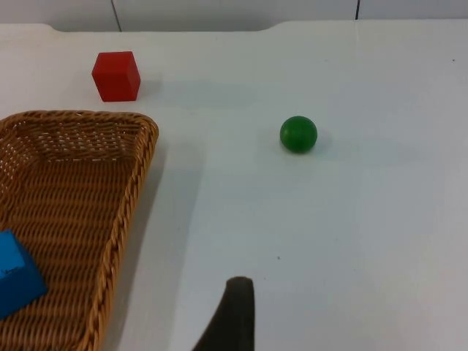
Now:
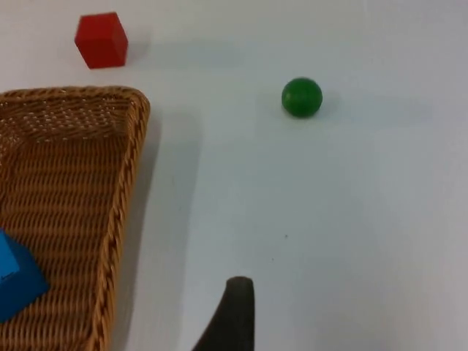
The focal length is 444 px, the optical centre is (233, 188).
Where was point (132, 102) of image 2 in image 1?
[143, 127]
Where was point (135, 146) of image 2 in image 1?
[143, 165]
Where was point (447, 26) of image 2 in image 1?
[431, 83]
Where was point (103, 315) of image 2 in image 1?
[100, 311]
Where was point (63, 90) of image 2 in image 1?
[79, 113]
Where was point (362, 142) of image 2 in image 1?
[352, 177]
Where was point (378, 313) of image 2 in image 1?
[364, 331]
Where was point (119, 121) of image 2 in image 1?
[128, 145]
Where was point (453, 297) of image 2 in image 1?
[436, 319]
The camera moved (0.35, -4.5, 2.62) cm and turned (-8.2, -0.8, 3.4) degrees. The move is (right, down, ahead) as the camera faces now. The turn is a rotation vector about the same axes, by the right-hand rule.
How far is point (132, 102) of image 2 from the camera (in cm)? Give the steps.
Same point in image 1: (143, 127)
Lens distortion: small
Corrected for the turn = (143, 127) rotated by (8.2, 0.8, -3.4) degrees = (141, 66)
Parallax in y = 66 - 102 = -36 px
Pixels from centre = 66 - 188 = -122 px
Depth = (focal length * move down - pixels from centre * move ahead) / parallax = (444 * (-4.5) - (-122) * 2.62) / (-36) = (-1998 - (-319.64)) / (-36) = -1678.36 / (-36) = 46.6 cm
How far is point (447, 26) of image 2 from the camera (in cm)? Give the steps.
Same point in image 1: (431, 83)
Lens distortion: small
Corrected for the turn = (431, 83) rotated by (8.2, 0.8, -3.4) degrees = (439, -1)
Parallax in y = -1 - 26 = -27 px
Pixels from centre = -1 - 188 = -189 px
Depth = (focal length * move down - pixels from centre * move ahead) / parallax = (444 * (-4.5) - (-189) * 2.62) / (-27) = (-1998 - (-495.18)) / (-27) = -1502.82 / (-27) = 55.7 cm
